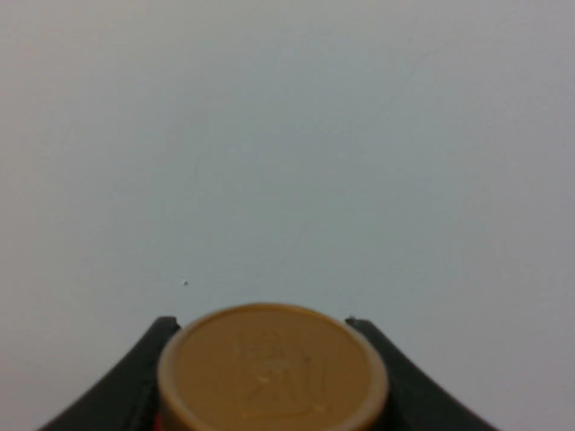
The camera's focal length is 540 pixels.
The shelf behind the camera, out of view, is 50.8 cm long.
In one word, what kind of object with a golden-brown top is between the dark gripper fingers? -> Cap
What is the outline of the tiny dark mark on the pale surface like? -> A small dot
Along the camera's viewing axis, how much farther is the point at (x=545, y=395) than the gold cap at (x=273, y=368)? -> 23.3cm.
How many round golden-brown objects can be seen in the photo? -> Just one
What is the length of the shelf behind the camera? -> The shelf behind the camera is 50.8 cm long.
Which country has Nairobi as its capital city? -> Kenya
